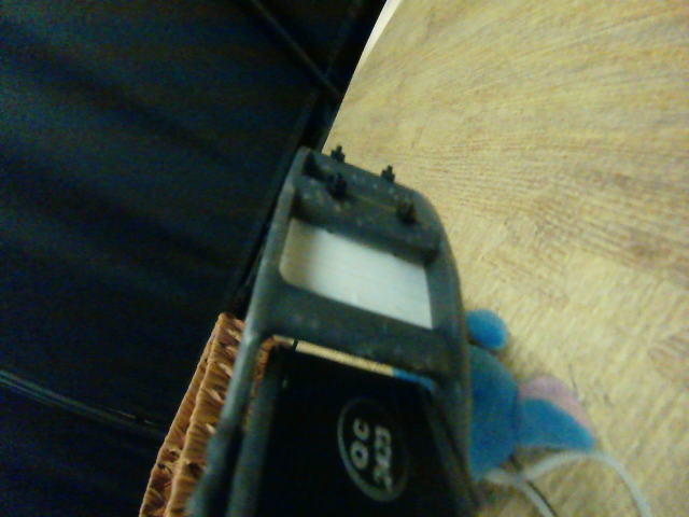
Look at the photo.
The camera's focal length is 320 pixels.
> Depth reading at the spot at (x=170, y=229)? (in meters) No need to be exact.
0.56
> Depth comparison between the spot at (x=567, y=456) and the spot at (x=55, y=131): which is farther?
spot at (x=55, y=131)
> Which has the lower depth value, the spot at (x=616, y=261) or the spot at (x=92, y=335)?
spot at (x=616, y=261)
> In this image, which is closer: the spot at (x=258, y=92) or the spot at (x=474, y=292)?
spot at (x=474, y=292)
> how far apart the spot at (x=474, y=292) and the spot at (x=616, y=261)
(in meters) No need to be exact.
0.05
